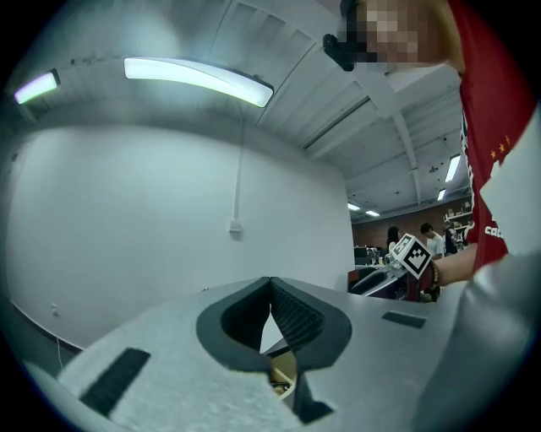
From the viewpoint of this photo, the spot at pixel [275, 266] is 1160 mm away.
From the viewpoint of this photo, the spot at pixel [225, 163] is 1142 mm away.
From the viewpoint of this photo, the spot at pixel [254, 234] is 1128 mm away.
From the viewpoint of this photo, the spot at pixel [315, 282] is 1359 mm away.
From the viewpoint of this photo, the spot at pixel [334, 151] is 1898 mm away.
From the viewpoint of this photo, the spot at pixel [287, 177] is 1509 mm away.
